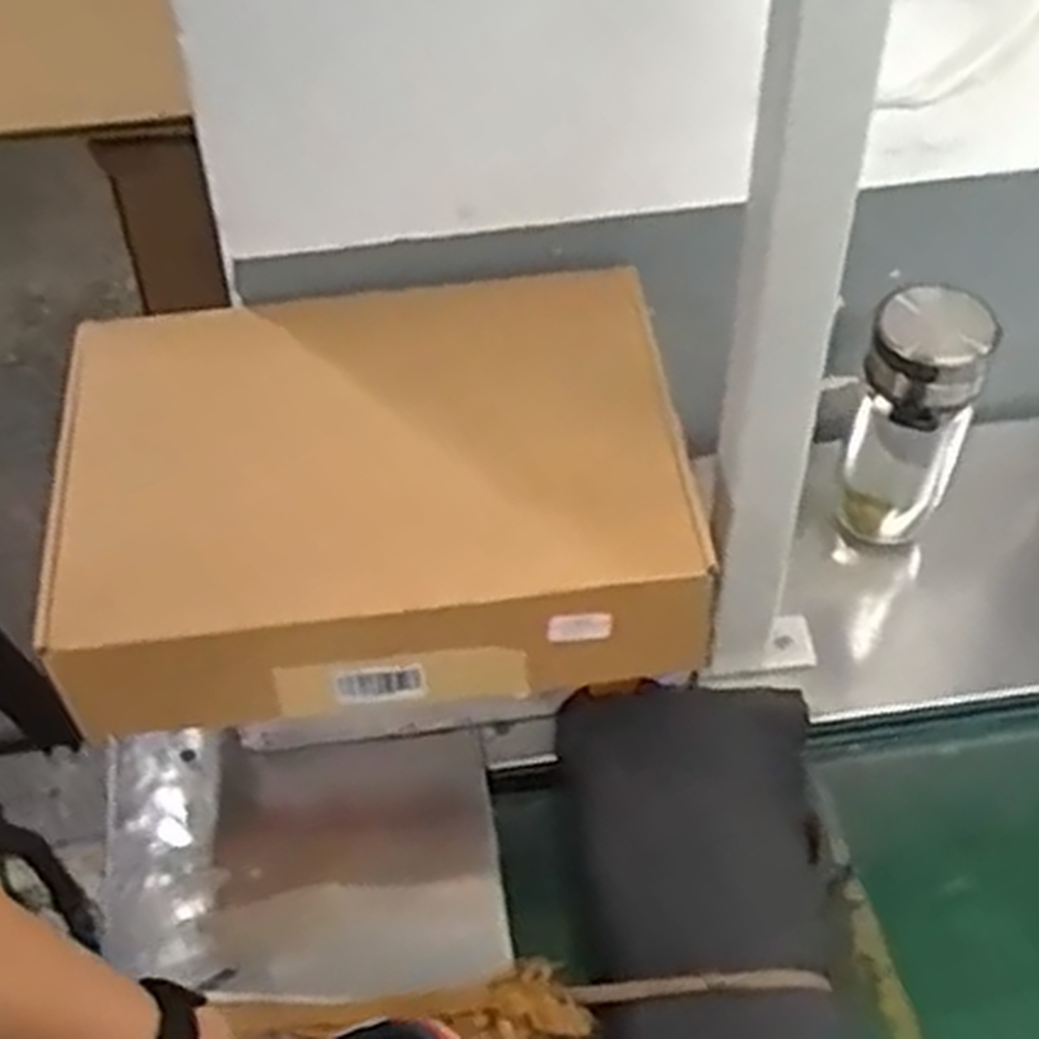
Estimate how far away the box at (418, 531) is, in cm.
81.0
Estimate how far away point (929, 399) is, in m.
0.887
